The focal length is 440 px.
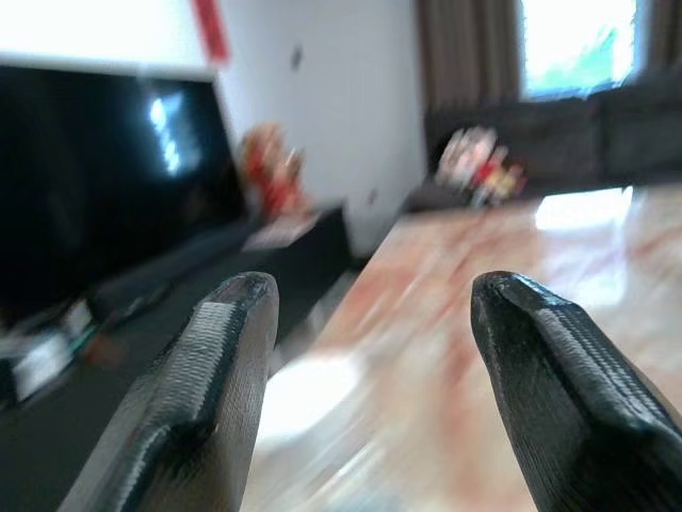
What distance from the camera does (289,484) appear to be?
0.912 feet

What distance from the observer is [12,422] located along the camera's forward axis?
0.74 meters

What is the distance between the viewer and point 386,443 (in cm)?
30.0

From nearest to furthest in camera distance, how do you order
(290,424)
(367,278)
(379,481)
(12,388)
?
(379,481) → (290,424) → (367,278) → (12,388)

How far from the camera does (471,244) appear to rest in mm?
689

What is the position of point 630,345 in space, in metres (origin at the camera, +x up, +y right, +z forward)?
(-0.076, 0.231, 0.353)

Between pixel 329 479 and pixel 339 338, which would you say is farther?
pixel 339 338

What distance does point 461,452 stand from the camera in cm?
28.0

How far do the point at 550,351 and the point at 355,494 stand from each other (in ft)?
0.78

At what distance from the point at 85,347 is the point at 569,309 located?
1.01 m

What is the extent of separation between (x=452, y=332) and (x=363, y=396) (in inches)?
4.86

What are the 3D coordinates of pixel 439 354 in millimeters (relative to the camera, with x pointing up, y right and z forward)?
(-94, 85, 398)

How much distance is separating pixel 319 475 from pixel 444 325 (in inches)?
8.42

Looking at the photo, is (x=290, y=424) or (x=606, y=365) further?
(x=290, y=424)

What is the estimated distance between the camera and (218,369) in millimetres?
61

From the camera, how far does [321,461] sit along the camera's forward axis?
0.29 m

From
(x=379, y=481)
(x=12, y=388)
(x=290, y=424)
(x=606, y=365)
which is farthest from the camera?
(x=12, y=388)

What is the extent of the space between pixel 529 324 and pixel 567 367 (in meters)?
0.01

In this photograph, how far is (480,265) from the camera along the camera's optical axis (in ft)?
1.91

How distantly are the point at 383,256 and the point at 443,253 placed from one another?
10.0cm

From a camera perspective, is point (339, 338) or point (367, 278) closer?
point (339, 338)

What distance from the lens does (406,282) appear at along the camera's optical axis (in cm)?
57.8

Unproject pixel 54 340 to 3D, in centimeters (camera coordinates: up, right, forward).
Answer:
(-17.7, -58.6, 86.0)
